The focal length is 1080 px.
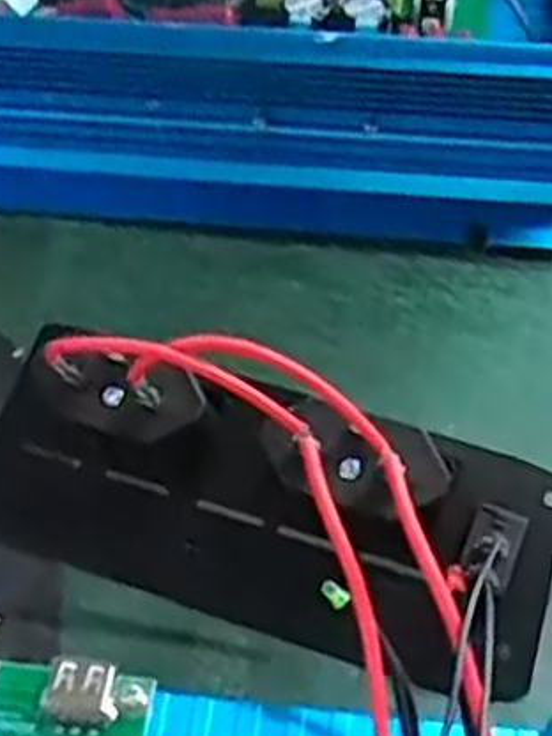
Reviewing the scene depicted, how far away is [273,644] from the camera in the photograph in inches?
9.71

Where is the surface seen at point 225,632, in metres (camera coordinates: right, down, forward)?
(-0.012, 0.062, 0.250)

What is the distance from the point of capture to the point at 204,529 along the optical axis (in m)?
0.260

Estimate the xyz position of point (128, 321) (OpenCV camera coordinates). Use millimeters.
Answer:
(-41, -13, 301)

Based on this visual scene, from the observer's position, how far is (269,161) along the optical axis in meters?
0.316

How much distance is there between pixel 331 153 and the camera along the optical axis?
30.9 centimetres

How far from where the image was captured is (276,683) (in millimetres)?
242

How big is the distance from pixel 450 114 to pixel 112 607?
15.6cm

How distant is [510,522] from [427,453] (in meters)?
0.028

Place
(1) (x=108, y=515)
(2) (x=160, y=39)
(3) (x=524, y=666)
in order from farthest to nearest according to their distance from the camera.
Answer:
(2) (x=160, y=39)
(1) (x=108, y=515)
(3) (x=524, y=666)

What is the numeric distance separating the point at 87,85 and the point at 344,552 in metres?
0.169

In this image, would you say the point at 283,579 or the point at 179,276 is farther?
the point at 179,276

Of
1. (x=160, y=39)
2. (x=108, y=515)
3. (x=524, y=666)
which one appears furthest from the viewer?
(x=160, y=39)

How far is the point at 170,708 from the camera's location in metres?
0.227

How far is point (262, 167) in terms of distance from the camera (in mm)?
318

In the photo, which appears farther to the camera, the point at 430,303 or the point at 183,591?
the point at 430,303

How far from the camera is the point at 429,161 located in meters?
0.307

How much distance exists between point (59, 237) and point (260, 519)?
114 millimetres

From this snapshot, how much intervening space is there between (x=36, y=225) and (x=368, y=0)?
0.380 feet

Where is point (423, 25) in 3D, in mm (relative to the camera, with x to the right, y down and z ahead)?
(44, -102, 325)

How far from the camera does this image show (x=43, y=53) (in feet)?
0.998

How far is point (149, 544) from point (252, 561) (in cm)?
2.6

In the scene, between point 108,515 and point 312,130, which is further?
point 312,130
